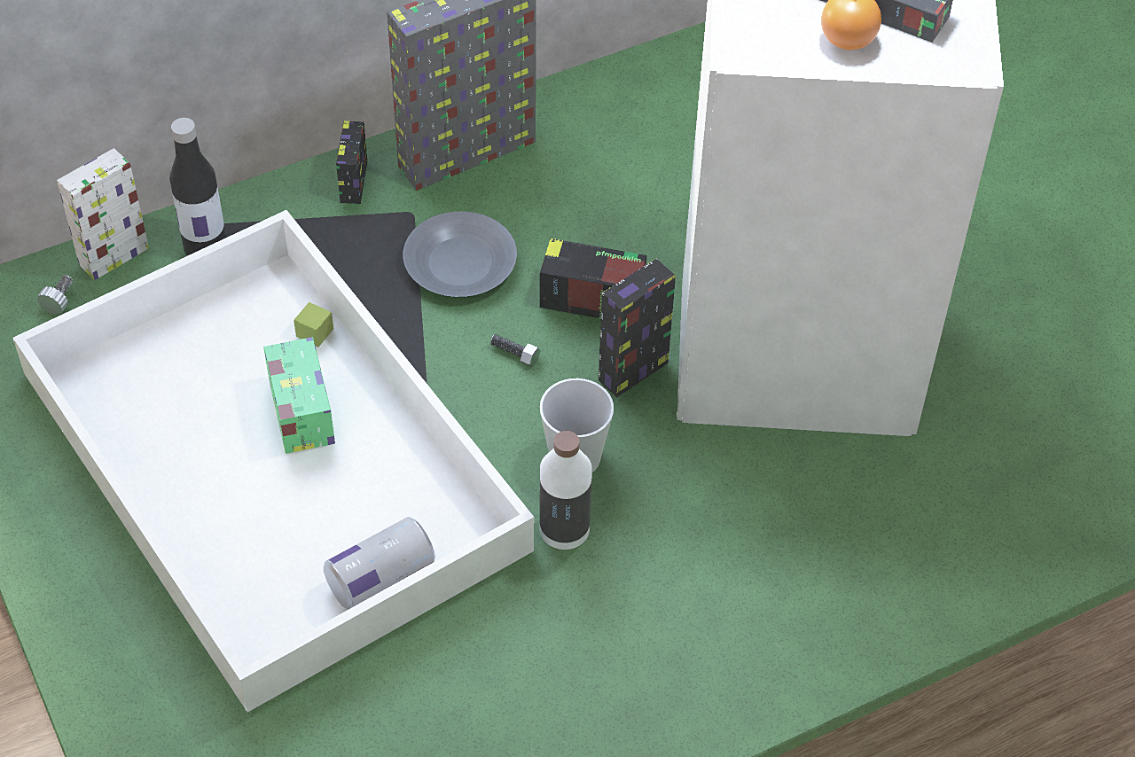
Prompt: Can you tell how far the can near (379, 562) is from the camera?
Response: ~2.43 m

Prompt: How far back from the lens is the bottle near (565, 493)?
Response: ~2.42 m

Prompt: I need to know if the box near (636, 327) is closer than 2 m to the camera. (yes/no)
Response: No

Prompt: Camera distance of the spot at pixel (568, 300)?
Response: ~2.73 m

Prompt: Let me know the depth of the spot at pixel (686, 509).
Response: ~2.56 m

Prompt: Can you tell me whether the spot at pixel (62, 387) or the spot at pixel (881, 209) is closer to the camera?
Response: The spot at pixel (881, 209)

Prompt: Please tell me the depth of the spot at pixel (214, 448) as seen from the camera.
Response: ~2.60 m

